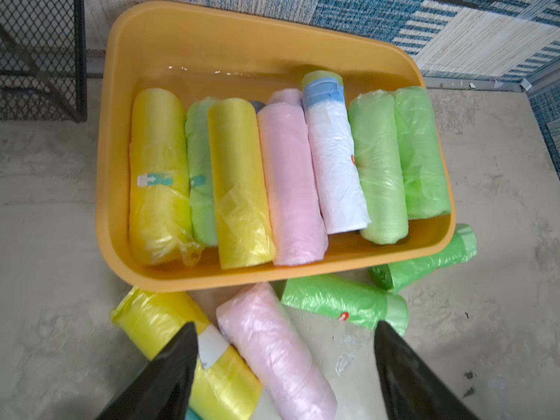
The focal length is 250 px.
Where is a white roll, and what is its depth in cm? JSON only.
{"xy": [332, 158], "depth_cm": 23.3}
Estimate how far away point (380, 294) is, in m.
0.268
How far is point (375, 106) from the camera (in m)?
0.254
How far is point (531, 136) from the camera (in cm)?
47.8
